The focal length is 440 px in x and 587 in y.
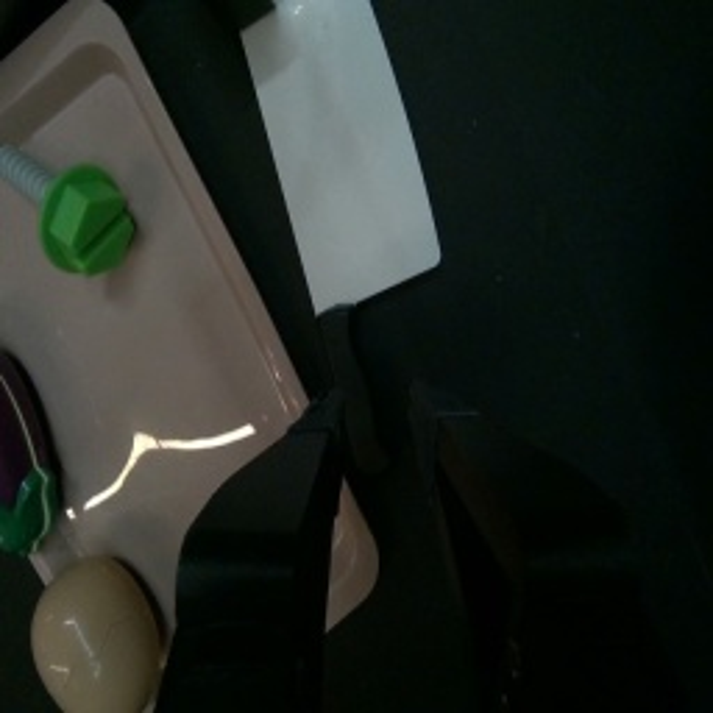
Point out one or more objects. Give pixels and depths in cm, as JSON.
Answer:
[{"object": "purple vegetable", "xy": [18, 447], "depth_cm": 19.1}, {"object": "cleaver", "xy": [349, 154], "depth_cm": 18.4}, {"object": "egg", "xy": [90, 636], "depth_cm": 17.6}, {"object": "pink tray", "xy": [196, 307], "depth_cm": 19.5}]

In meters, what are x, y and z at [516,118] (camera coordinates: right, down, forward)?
(0.065, -0.072, 0.178)

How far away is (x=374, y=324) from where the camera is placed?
0.629ft

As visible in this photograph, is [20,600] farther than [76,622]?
Yes

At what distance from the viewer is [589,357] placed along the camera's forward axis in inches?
7.27

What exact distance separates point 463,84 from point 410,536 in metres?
0.148

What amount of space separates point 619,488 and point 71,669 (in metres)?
0.235

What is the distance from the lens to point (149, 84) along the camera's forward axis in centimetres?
18.4

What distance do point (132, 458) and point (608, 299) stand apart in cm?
21.9

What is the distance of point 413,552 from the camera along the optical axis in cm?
19.9

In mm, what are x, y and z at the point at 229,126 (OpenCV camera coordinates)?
(-56, -74, 188)

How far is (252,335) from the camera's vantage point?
19.2 cm

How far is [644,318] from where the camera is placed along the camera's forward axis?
18.0 cm

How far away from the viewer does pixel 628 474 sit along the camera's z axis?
188 mm

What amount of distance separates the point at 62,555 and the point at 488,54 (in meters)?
0.258

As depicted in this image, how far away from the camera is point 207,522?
7.8cm
